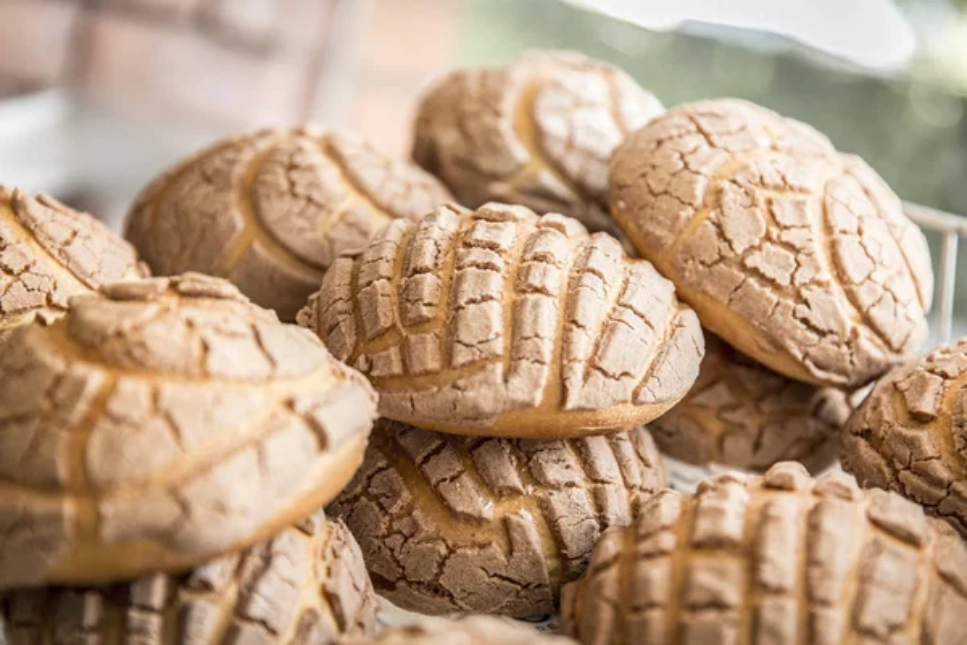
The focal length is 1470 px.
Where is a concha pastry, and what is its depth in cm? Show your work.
Location: (508, 326)
Endpoints: (311, 297), (701, 352)
Size in pixels = sqrt((701 - 311)**2 + (352 - 297)**2) = 394 px
Actual size ~ 10.5 cm
Depth = focal length * actual size / size in pixels = 1470 * 10.5 / 394 = 39.2 cm
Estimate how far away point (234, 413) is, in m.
0.338
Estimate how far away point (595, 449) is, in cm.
41.1
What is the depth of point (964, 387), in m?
0.405
